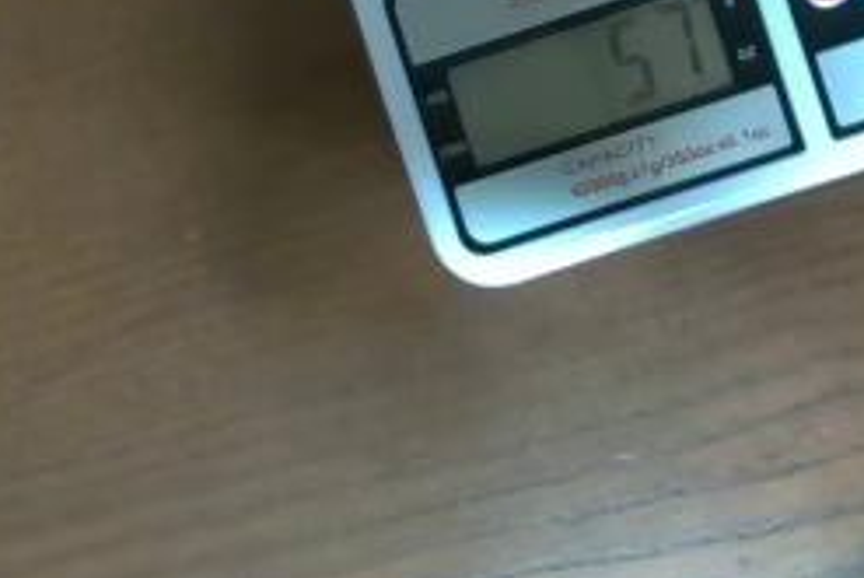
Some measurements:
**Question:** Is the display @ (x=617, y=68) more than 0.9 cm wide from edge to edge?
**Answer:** yes

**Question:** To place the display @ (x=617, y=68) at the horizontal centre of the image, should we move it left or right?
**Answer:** left

